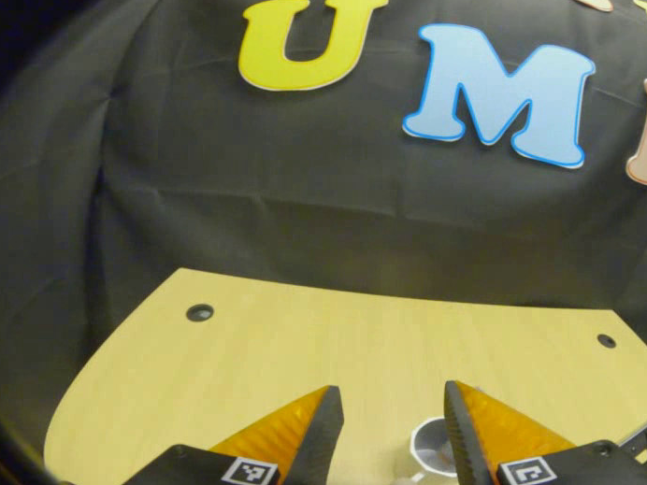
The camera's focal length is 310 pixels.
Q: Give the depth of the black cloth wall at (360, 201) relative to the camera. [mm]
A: 638
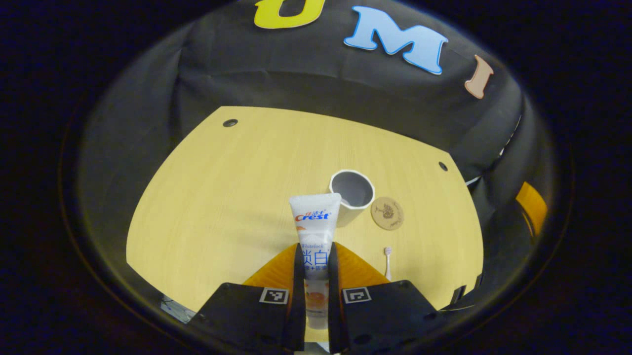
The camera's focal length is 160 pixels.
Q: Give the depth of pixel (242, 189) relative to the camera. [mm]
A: 350
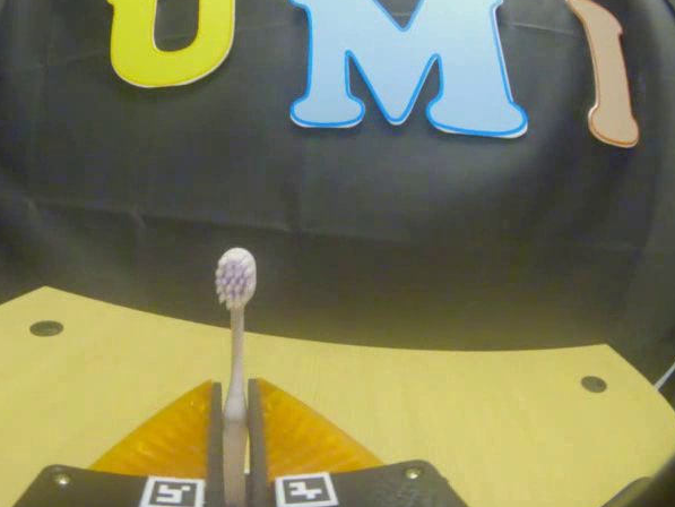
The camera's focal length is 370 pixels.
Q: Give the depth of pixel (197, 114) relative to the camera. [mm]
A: 505
